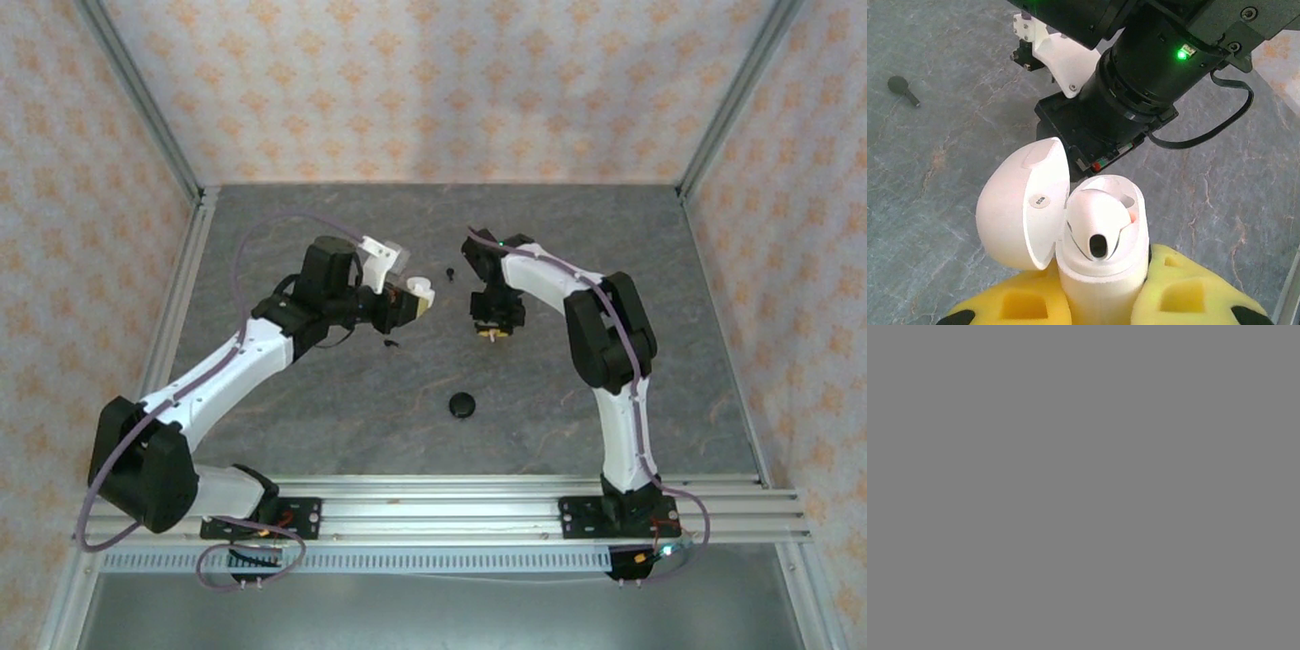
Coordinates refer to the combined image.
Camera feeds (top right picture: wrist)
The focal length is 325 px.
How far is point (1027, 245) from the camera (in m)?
0.063
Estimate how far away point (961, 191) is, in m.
0.282
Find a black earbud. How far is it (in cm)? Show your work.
Location: (903, 90)
Edges: (890, 77), (919, 106)
Apparent size = √((919 − 890)² + (106 − 77)²) = 41 px
Real size ≈ 3.5 cm
Depth = focal length × real size / apparent size = 325 × 3.5 / 41 = 27.7 cm
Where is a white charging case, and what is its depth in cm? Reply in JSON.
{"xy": [1101, 269], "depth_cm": 6.4}
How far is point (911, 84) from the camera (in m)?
0.304
